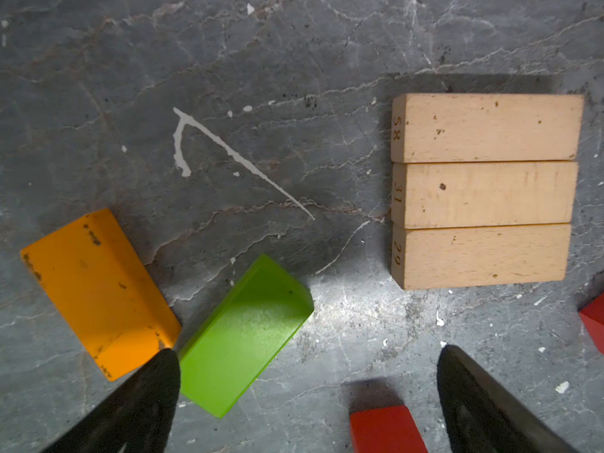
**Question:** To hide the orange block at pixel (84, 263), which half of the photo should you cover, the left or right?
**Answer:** left

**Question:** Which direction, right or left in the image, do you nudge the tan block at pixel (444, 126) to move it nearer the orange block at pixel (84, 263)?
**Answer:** left

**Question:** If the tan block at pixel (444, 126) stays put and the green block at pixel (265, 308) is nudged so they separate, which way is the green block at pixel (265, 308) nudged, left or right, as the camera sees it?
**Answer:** left

